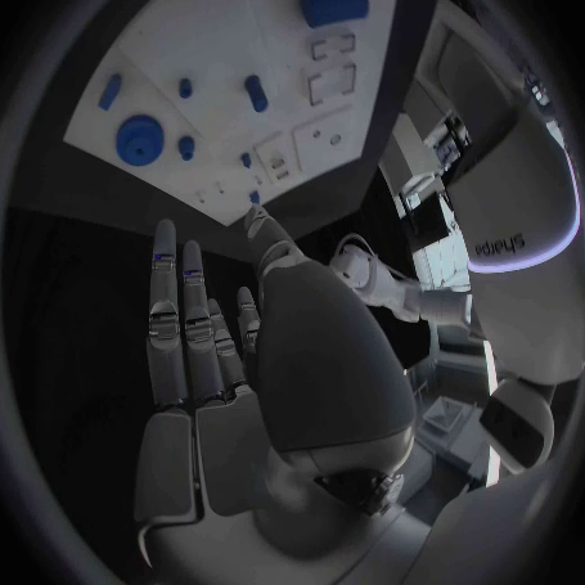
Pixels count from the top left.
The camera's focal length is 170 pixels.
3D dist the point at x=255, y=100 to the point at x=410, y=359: 67 inches.
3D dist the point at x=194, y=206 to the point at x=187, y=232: 4 inches.
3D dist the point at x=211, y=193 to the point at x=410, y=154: 64 inches.
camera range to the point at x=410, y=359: 50 inches.
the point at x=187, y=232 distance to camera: 14 inches.
